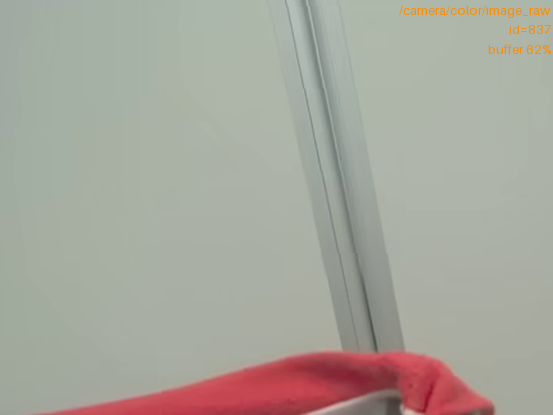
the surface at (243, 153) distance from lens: 732 mm
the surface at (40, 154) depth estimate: 834 mm
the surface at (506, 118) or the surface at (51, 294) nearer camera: the surface at (506, 118)
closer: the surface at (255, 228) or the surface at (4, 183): the surface at (255, 228)
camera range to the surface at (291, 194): 708 mm
